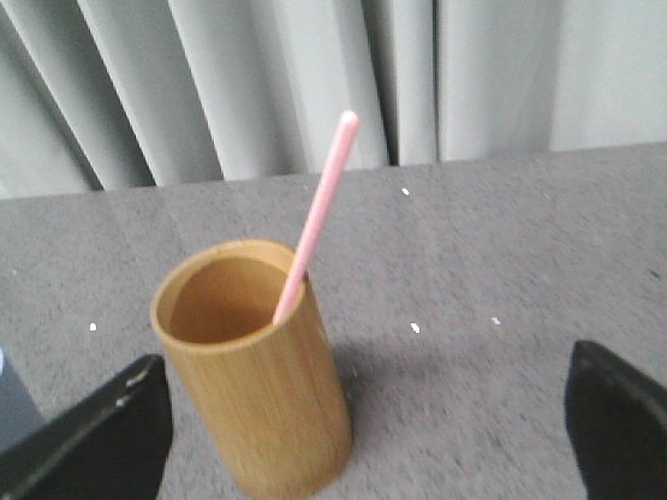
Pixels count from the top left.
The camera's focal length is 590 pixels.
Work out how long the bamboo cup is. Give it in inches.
Roughly 5.9 inches
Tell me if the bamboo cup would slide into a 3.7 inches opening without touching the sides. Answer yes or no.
Yes
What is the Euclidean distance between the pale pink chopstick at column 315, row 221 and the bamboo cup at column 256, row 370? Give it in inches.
Roughly 2.9 inches
